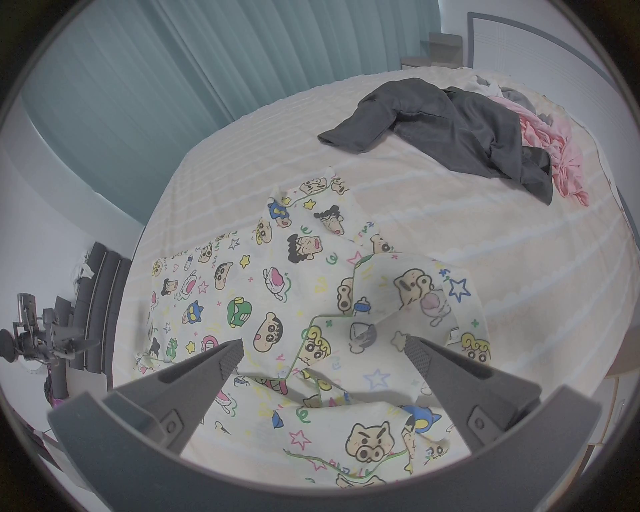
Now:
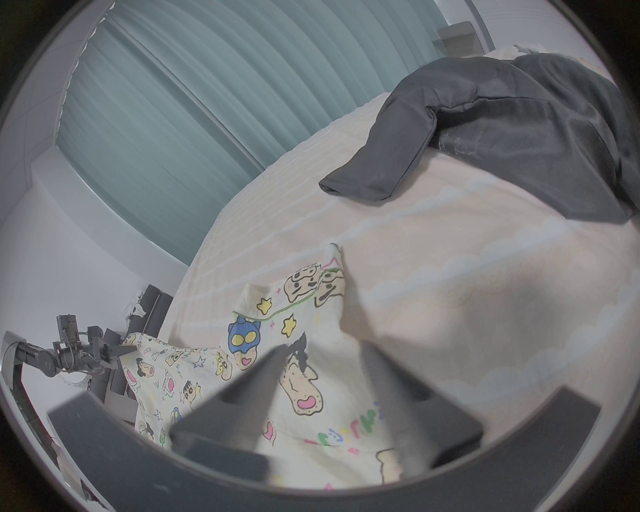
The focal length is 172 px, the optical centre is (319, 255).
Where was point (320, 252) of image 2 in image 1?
[322, 172]
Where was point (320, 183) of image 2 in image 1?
[319, 136]
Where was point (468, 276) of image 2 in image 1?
[397, 182]
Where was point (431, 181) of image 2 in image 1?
[385, 146]
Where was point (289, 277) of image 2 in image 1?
[302, 183]
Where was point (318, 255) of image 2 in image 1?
[321, 174]
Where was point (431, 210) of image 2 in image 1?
[384, 159]
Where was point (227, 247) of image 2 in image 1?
[218, 178]
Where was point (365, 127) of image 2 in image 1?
[345, 103]
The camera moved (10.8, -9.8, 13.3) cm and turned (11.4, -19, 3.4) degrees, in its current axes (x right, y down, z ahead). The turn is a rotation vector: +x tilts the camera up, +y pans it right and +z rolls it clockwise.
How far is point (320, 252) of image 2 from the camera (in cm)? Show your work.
In image 1: (322, 172)
Lens distortion: small
Without the rotation = (322, 172) rotated by (-11.4, 19, -3.4) degrees = (375, 206)
Disparity in x = 375 - 320 = 55 px
Pixels from centre = 375 - 319 = 56 px
Depth = (focal length * move right - pixels from centre * move ahead) / disparity = (172 * 10.8 - 56 * 13.3) / 55 = (1857.6 - 744.8) / 55 = 1112.8 / 55 = 20.2 cm
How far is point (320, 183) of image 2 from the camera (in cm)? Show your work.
In image 1: (319, 136)
Lens distortion: too large to triangulate
Depth: about 25.3 cm
